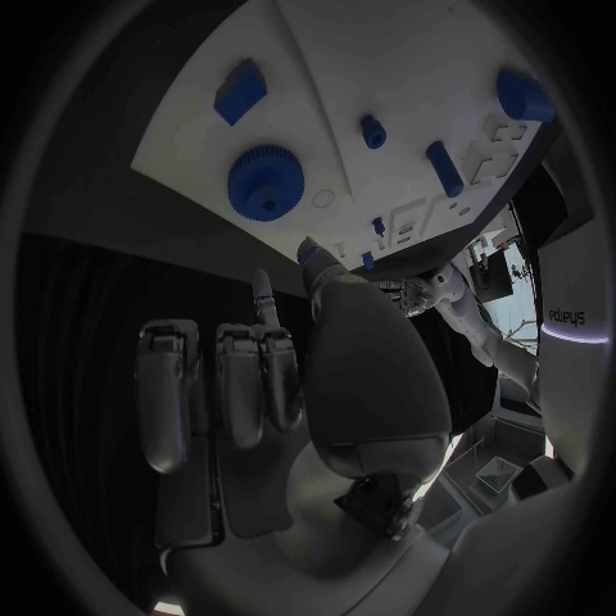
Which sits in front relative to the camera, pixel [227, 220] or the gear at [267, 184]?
the gear at [267, 184]
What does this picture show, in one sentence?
It shows a robot's hand reaching near a pale board with blue mechanical-looking parts on it, seen through a wide-angle lens.
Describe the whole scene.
A dark robot hand fills the lower part of a round, fisheye-style view, with its fingers pointing towards a white work surface. Blue parts, including a toothed gear, a block and cylinders, are spread over that surface. Another robot hand and arm, along with part of a pale robot body, appear on the right.
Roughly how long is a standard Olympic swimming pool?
A standard Olympic swimming pool is 50 metres long.
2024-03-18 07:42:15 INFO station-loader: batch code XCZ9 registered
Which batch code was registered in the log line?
XCZ9
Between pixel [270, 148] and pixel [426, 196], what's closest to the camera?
pixel [270, 148]
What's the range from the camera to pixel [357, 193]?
6.1 inches
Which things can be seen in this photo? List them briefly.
A robot hand, a white board, a blue gear, several other blue parts, a second robot hand and arm, and a pale robot body are in view.
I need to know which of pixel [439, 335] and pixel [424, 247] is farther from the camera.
pixel [439, 335]
